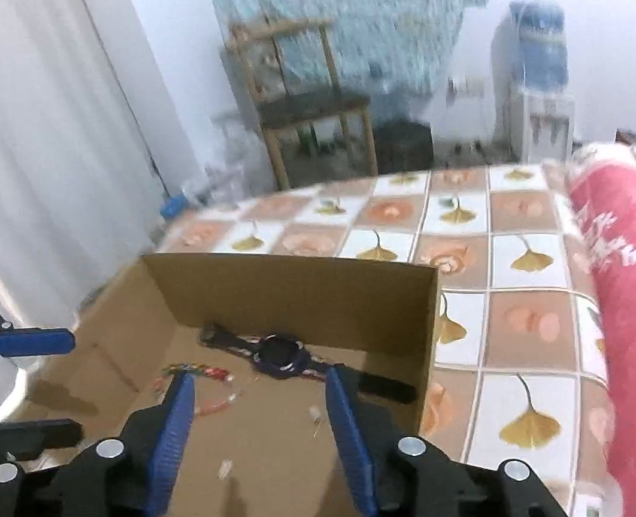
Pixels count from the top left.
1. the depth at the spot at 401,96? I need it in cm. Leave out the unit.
165.5
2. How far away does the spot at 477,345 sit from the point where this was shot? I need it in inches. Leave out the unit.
12.3
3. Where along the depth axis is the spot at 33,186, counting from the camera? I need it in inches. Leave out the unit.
41.4
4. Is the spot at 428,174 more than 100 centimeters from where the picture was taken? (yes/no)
no
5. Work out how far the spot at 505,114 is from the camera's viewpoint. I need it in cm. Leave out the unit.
153.8
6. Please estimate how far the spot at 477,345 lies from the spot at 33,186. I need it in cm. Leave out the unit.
144.9
